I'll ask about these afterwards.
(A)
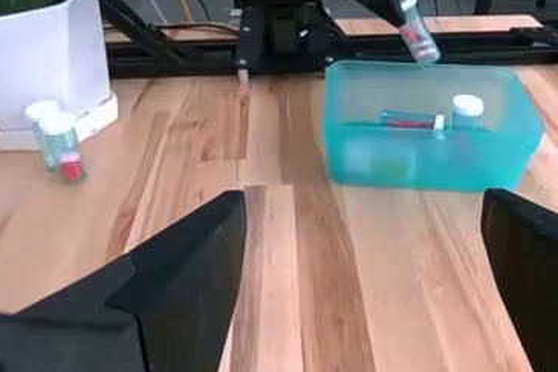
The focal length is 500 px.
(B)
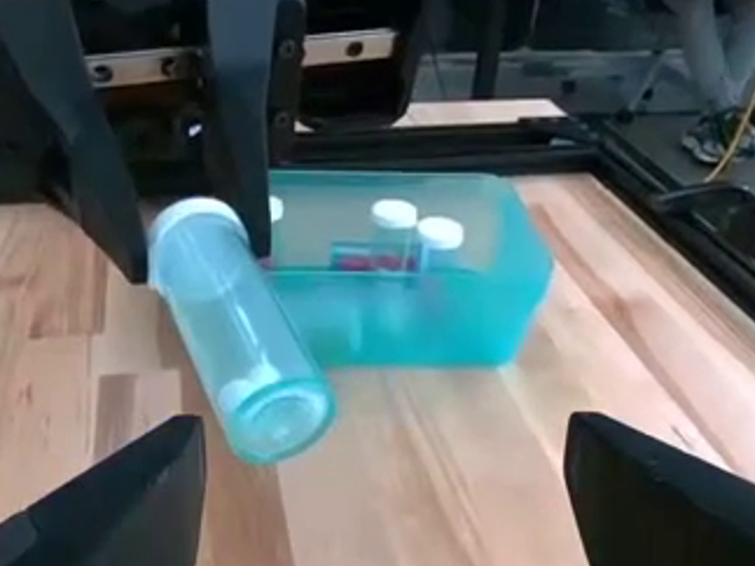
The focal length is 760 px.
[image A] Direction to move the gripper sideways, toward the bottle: right.
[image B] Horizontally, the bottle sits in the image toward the left.
